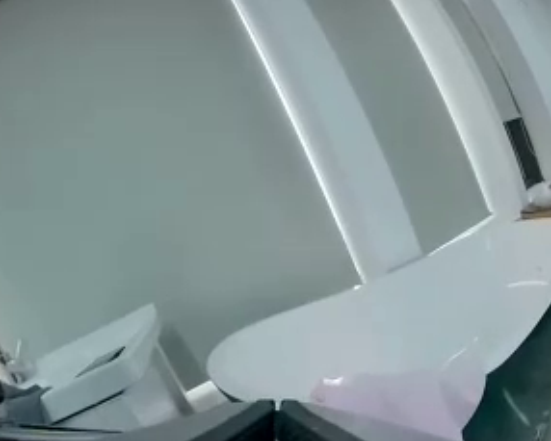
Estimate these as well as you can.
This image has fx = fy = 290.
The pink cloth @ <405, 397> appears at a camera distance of 26 centimeters.
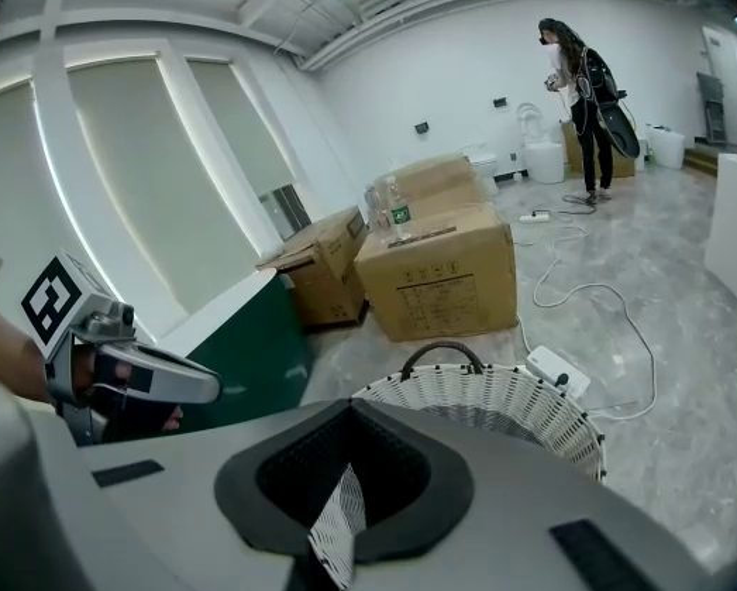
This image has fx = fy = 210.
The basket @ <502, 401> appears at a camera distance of 33 centimeters.
